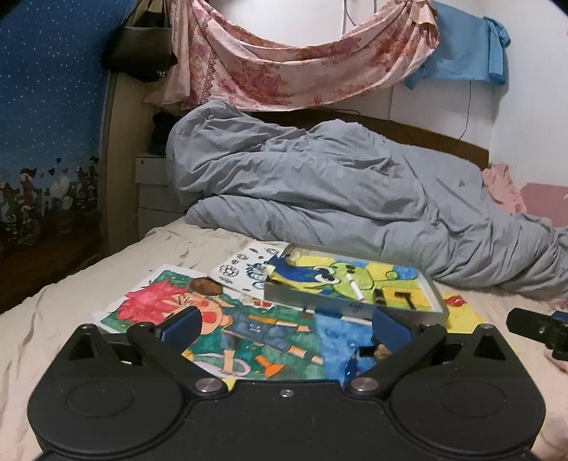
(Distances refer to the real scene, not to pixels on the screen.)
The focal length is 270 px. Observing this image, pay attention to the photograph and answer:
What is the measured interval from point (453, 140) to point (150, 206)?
1.703 meters

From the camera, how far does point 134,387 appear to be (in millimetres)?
51

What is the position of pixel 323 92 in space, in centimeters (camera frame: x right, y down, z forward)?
(18.1, -76.8, 118.1)

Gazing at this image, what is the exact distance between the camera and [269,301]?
473 millimetres

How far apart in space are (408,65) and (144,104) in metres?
1.397

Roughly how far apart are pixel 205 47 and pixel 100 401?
1527 millimetres

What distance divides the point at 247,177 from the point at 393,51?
1.128 metres

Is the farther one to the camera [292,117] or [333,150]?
[292,117]

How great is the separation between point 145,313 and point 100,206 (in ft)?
2.971

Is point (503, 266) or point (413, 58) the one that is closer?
point (503, 266)

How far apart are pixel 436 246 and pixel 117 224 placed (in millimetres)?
1309

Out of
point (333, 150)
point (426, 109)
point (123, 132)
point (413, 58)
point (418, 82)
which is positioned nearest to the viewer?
point (333, 150)

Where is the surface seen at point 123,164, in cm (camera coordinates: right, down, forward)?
(-78.1, -38.1, 104.1)

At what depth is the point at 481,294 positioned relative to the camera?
0.557m

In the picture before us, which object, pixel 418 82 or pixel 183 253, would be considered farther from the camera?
pixel 418 82

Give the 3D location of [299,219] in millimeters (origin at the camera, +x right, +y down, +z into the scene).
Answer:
(30, -69, 728)

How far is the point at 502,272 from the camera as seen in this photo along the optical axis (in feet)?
1.759

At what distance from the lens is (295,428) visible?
4.6 centimetres

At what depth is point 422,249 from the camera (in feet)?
2.042

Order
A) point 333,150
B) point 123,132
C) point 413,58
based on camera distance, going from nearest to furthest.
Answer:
point 333,150, point 123,132, point 413,58

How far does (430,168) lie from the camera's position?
879 millimetres

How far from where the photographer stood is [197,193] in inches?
33.48

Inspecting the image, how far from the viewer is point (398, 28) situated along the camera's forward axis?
1.015 metres
